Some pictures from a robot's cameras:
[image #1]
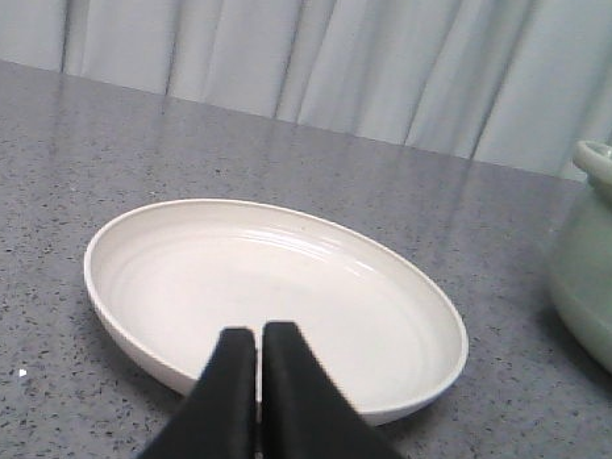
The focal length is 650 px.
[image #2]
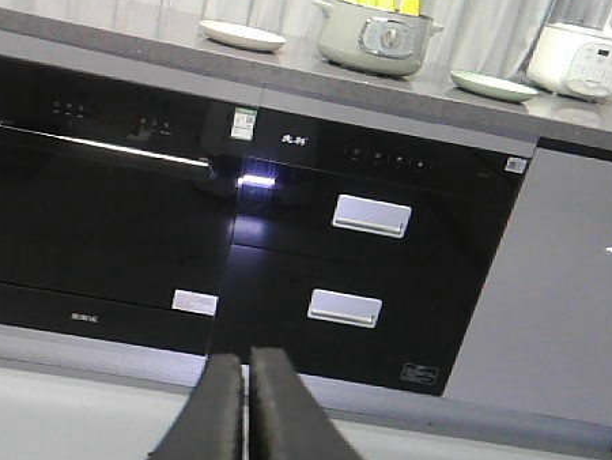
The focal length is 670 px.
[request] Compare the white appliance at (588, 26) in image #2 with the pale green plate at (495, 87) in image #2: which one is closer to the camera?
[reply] Weighing the white appliance at (588, 26) in image #2 against the pale green plate at (495, 87) in image #2 for camera distance, the nearer is the pale green plate.
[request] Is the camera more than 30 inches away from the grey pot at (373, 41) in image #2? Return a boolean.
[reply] True
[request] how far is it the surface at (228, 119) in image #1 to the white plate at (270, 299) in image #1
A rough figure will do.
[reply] In the real scene, the surface at (228, 119) in image #1 and the white plate at (270, 299) in image #1 are separated by 15 inches, point to point.
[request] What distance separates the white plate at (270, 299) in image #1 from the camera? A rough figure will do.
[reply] The camera sees the white plate at (270, 299) in image #1 at a depth of 14 inches.
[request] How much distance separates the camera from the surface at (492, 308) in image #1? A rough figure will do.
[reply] The camera sees the surface at (492, 308) in image #1 at a depth of 17 inches.
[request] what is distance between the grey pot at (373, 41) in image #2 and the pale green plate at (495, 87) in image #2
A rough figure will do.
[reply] The straight-line distance between the grey pot at (373, 41) in image #2 and the pale green plate at (495, 87) in image #2 is 12 inches.
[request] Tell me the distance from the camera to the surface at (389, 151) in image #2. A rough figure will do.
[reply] Along the camera's viewing axis, the surface at (389, 151) in image #2 is 57 inches out.
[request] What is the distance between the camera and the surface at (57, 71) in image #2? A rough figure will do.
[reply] The distance from the camera to the surface at (57, 71) in image #2 comes out to 51 inches.
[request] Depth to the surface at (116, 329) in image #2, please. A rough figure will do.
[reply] The surface at (116, 329) in image #2 lies at roughly 61 inches from the camera.
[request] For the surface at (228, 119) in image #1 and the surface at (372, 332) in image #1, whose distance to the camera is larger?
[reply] Seen from the camera, of the surface at (228, 119) in image #1 and the surface at (372, 332) in image #1 the further one is the surface at (228, 119) in image #1.
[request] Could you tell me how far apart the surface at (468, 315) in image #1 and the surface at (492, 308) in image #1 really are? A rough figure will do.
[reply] The vector from the surface at (468, 315) in image #1 to the surface at (492, 308) in image #1 has a length of 1 inch.
